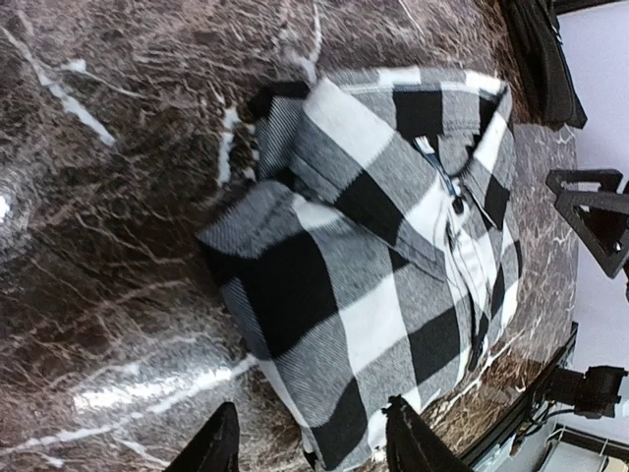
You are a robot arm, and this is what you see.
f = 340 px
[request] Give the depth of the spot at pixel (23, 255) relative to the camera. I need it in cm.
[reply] 10.6
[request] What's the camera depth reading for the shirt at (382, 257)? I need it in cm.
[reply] 15.1
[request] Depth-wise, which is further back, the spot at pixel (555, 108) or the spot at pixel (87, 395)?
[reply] spot at pixel (555, 108)
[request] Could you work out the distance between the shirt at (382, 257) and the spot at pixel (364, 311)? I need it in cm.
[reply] 2.7
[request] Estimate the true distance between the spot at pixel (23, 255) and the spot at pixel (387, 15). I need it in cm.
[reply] 26.8
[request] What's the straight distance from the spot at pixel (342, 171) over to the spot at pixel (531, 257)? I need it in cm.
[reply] 35.3
